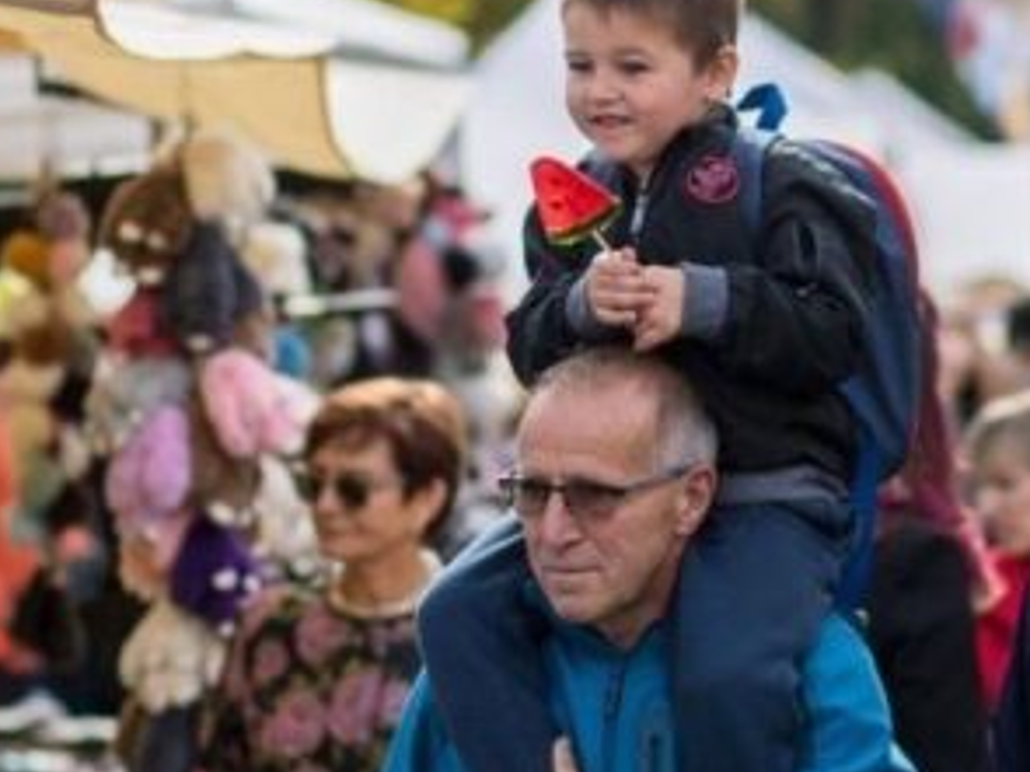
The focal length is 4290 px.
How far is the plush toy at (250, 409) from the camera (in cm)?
880.5
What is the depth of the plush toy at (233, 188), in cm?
902.3
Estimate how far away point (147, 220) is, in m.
9.000
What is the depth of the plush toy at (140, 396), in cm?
897.7
